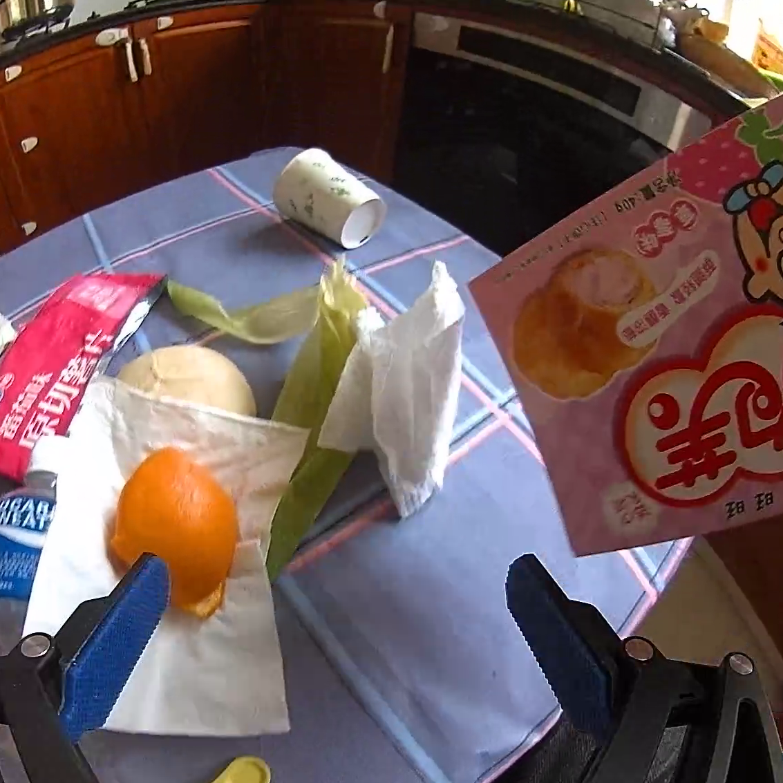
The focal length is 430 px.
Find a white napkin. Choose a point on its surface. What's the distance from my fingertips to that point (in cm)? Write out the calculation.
Where the fingertips would meet: at (334, 552), depth ≈ 13.1 cm
White napkin: at (395, 397), depth ≈ 17.9 cm
Forward = object depth - fingertip depth = 17.9 - 13.1 = 4.8 cm
Right of the fingertips ≈ 2.6 cm
Down from the fingertips ≈ -5.4 cm
Straight-line distance = √(forward² + right² + down²) = √(4.8² + 2.6² + (-5.4)²) = 7.7 cm
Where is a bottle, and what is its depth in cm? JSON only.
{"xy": [19, 519], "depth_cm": 13.9}
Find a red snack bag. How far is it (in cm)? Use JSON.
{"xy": [92, 313], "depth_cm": 26.9}
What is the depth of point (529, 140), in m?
0.544
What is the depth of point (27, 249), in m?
0.353
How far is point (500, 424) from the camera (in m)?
0.251
